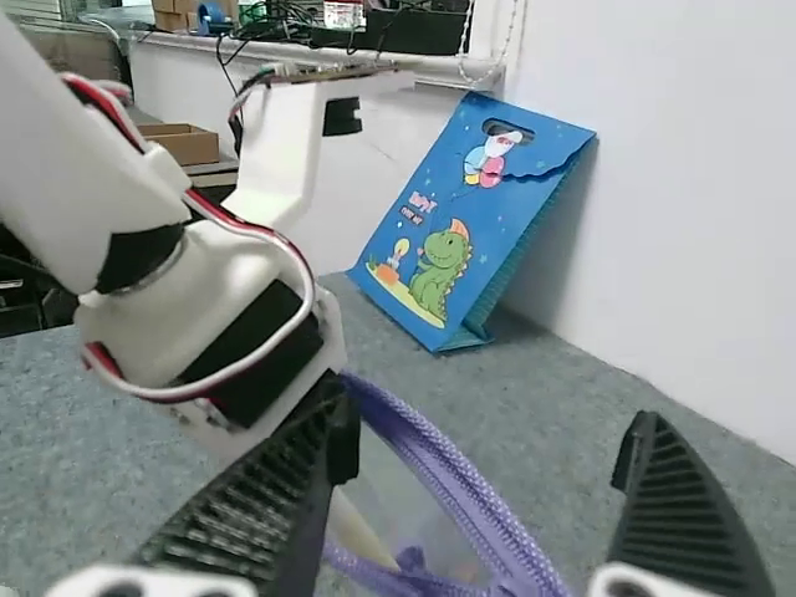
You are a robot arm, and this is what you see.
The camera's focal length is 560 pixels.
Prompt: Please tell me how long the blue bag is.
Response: 25.6 centimeters

